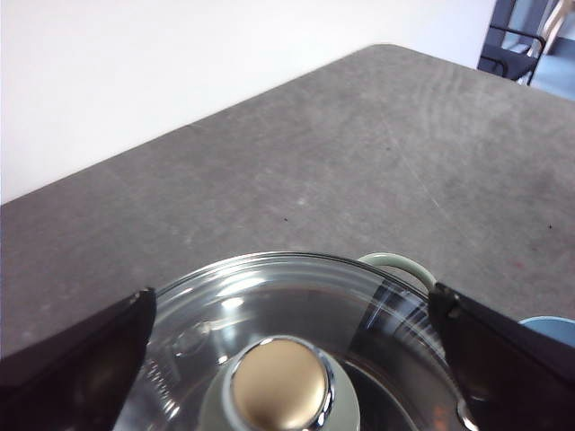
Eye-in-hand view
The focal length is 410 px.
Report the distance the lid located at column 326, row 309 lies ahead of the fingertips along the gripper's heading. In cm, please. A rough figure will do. 14 centimetres.
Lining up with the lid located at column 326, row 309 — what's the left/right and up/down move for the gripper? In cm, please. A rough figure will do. 2 centimetres to the right / 9 centimetres down.
